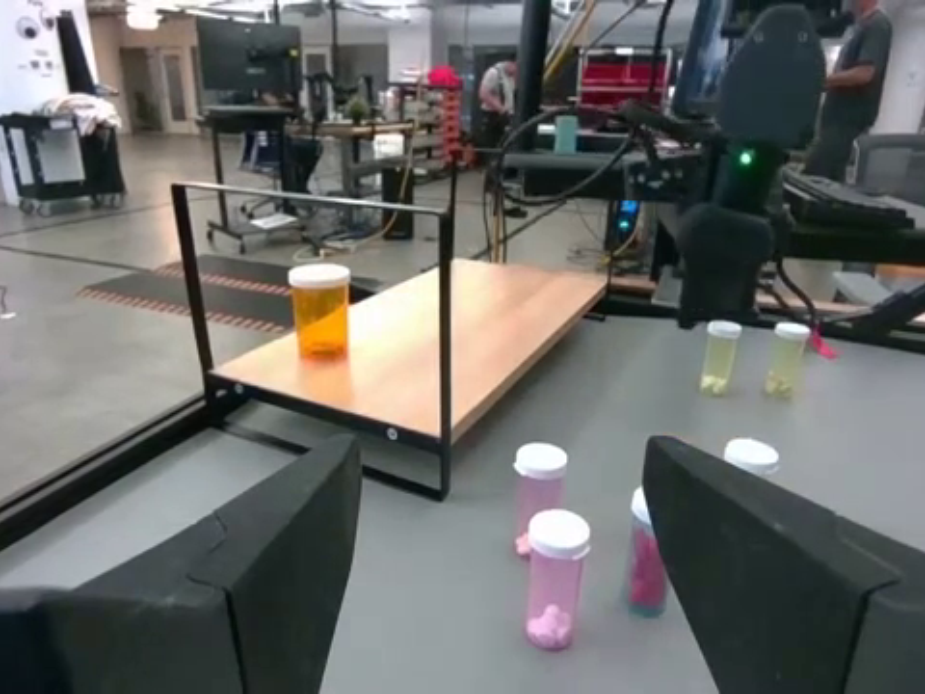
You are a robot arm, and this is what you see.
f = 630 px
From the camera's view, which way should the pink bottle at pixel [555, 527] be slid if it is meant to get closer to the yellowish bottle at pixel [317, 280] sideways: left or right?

left

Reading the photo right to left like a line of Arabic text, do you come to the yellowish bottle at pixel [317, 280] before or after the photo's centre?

after

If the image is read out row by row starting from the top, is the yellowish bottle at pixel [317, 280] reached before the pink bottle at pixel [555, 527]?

yes

